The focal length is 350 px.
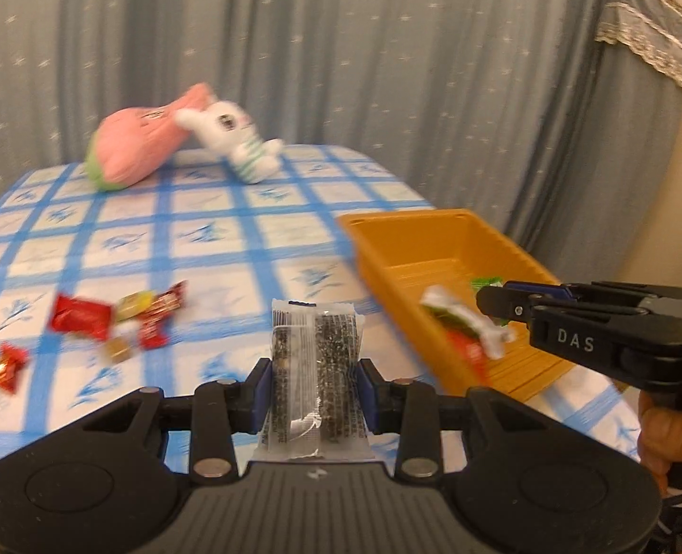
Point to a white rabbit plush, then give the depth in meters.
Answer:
(236, 137), 0.498 meters

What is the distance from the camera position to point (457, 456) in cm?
23.3

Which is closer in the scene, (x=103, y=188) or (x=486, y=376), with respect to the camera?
(x=486, y=376)

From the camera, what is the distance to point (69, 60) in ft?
1.54

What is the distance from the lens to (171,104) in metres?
0.47

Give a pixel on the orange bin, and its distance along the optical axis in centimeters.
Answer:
(388, 227), 40.8 centimeters

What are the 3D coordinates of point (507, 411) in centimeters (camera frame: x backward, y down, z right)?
(-8.2, 3.5, 4.5)

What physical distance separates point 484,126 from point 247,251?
37.52 inches

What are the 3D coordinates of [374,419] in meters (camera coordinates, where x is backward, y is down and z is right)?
(-0.097, 0.041, 0.010)

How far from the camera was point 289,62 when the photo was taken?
65.2cm

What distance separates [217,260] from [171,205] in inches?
6.36

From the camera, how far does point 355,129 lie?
0.88m

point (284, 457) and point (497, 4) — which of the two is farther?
point (497, 4)

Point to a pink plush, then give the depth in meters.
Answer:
[136, 147], 0.441 meters

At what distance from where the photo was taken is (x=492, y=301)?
0.23 metres

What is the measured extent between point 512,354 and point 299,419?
0.951 ft

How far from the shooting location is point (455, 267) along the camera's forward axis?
1.501 feet

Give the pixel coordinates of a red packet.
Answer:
(468, 350)

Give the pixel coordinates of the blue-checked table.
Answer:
[212,246]

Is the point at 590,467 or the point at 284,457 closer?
the point at 590,467

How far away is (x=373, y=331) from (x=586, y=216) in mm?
1093

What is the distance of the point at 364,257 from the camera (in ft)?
1.20

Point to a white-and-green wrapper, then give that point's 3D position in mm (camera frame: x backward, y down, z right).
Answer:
(461, 320), at (-337, 42, 120)
